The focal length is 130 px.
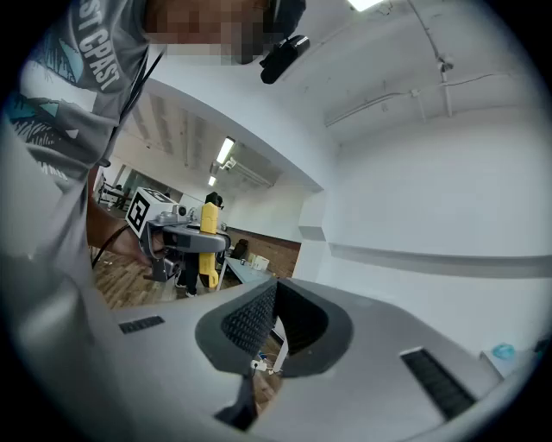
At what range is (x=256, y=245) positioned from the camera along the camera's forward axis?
296.5 centimetres

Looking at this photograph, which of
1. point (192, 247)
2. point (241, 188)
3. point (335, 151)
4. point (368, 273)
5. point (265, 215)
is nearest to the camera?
point (192, 247)

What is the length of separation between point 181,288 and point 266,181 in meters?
2.87

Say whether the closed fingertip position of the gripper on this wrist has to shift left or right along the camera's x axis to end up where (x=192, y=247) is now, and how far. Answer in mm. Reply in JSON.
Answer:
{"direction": "left", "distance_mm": 123}

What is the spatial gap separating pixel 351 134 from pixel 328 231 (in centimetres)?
148.9

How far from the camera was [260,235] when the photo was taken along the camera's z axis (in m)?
2.98

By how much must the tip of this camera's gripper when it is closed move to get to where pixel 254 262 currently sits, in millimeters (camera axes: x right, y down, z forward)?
(-362, 663, 1929)

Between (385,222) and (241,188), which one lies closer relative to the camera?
(385,222)

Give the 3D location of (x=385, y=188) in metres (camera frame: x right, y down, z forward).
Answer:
(1.105, -0.310, 1.100)

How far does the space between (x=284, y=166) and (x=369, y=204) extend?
996 mm

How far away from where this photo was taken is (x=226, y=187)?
513.9 centimetres

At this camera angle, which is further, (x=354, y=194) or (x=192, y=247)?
(x=354, y=194)

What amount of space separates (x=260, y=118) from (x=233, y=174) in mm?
2715

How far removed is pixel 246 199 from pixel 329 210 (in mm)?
3387

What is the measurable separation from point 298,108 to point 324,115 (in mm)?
451

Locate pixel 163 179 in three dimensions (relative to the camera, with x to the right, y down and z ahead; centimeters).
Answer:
(-465.0, -157.9, 419.3)

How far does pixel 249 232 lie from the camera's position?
3472mm

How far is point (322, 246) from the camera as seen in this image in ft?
4.73

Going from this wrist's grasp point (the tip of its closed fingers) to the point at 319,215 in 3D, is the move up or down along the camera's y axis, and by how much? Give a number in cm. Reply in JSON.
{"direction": "up", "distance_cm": 9.2}

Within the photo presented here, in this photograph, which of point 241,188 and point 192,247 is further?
point 241,188

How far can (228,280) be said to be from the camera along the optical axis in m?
2.61

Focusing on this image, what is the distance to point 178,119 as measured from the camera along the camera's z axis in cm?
232.9

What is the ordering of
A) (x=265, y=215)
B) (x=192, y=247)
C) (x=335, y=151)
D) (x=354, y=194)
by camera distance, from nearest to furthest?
(x=192, y=247), (x=354, y=194), (x=335, y=151), (x=265, y=215)

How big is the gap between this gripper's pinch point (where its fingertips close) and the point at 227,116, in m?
1.26

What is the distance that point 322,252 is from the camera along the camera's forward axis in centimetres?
140.8

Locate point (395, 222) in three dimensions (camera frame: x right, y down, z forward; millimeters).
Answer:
(1055, 32, 933)

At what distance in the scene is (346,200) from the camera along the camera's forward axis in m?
1.43
